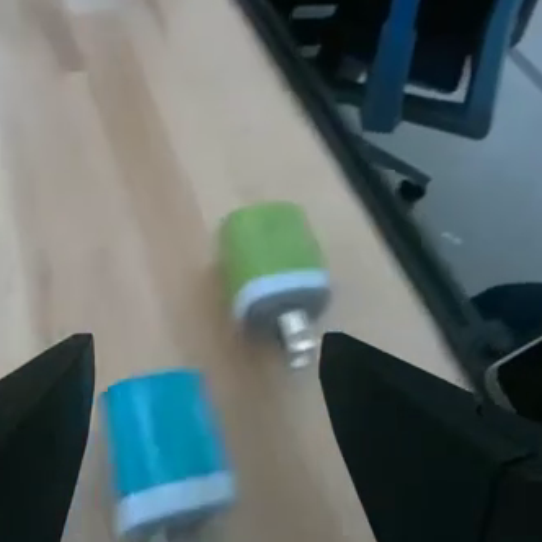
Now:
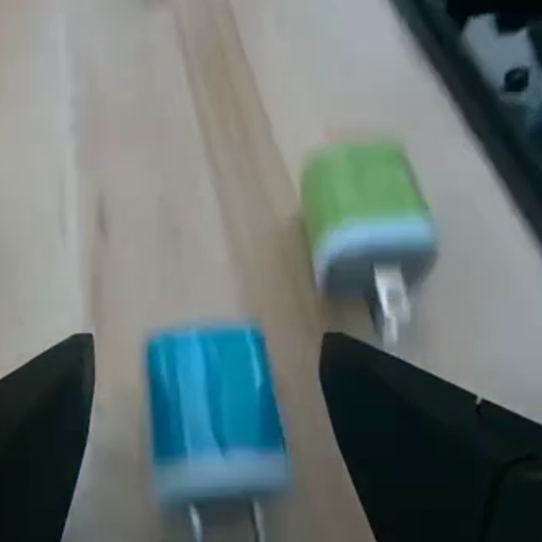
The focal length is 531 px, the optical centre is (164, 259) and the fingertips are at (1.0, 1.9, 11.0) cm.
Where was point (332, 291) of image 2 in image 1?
[249, 332]
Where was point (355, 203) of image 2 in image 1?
[267, 257]
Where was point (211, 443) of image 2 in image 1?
[169, 473]
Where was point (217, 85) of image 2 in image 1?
[136, 148]
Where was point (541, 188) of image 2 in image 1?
[404, 230]
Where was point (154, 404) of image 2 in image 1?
[115, 444]
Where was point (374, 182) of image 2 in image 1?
[282, 238]
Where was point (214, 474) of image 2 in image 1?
[174, 499]
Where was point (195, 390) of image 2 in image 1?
[150, 429]
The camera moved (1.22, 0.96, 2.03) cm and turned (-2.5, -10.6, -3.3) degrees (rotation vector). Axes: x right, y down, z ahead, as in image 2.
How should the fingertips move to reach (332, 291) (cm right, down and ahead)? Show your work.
Match in image 1: (249, 332)
Lens distortion: small
Corrected for the turn = (249, 332) rotated by (2.5, 10.6, 3.3) degrees = (349, 319)
Disparity in y = 319 − 291 = 28 px
Pixels from centre = 319 − 259 = 60 px
Depth = (focal length × move down − pixels from centre × move ahead) ÷ disparity = (531 × 0.96 − 60 × 2.03) ÷ 28 = (509.76 − 121.8) ÷ 28 = 387.96 ÷ 28 = 13.9 cm
Right of the camera = (x − centre x) × depth ÷ focal length = (332 − 164) × 13.9 ÷ 531 = 4.4 cm
Down from the camera = (y − centre y) × depth ÷ focal length = (291 − 259) × 13.9 ÷ 531 = 0.8 cm
Offset = (right, down, depth) − fingertips = (4.4, 0.8, 13.9) − (1.0, 1.9, 11.0) = (3.4, -1.1, 2.9) cm
Would closing now pinch that exact spot? no
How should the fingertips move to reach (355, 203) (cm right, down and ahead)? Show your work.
Match in image 1: (267, 257)
Lens distortion: small
Corrected for the turn = (267, 257) rotated by (2.5, 10.6, 3.3) degrees = (375, 242)
Disparity in y = 242 − 203 = 39 px
Pixels from centre = 242 − 259 = -17 px
Depth = (focal length × move down − pixels from centre × move ahead) ÷ disparity = (531 × 0.96 − (-17) × 2.03) ÷ 39 = (509.76 − (-34.51)) ÷ 39 = 544.27 ÷ 39 = 14.0 cm
Right of the camera = (x − centre x) × depth ÷ focal length = (355 − 164) × 14.0 ÷ 531 = 5.0 cm
Down from the camera = (y − centre y) × depth ÷ focal length = (203 − 259) × 14.0 ÷ 531 = -1.5 cm
Offset = (right, down, depth) − fingertips = (5.0, -1.5, 14.0) − (1.0, 1.9, 11.0) = (4.0, -3.4, 3.0) cm
Would closing now pinch that exact spot? no
